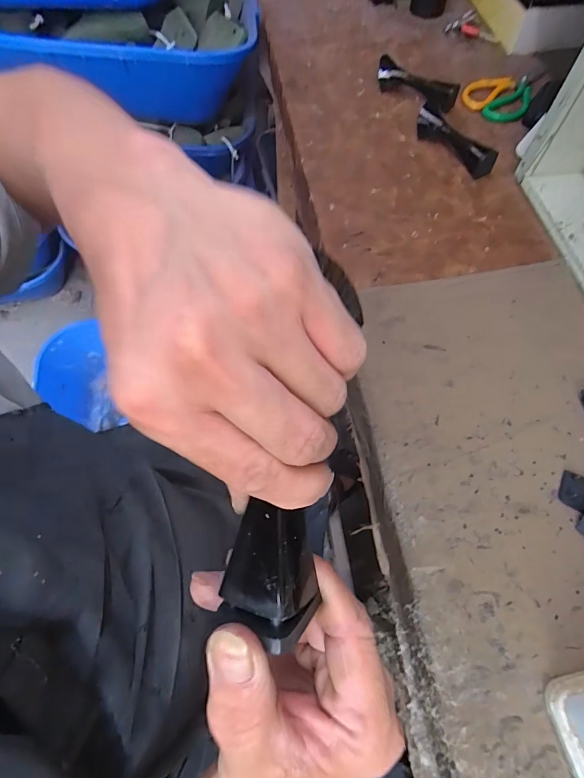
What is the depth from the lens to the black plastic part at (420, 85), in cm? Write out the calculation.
Opposite edges: (377, 70), (455, 102)
Real span across the view: about 13.5 cm
Span in the image = sqrt((455 - 377)^2 + (102 - 70)^2) = 84 px
Focal length: about 390 px
Depth = focal length * real span / span in the image = 390 * 13.5 / 84 = 62.7 cm
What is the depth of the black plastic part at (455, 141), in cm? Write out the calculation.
Opposite edges: (417, 116), (492, 169)
Real span across the view: about 13.3 cm
Span in the image = sqrt((492 - 417)^2 + (169 - 116)^2) = 92 px
Depth = focal length * real span / span in the image = 390 * 13.3 / 92 = 56.4 cm
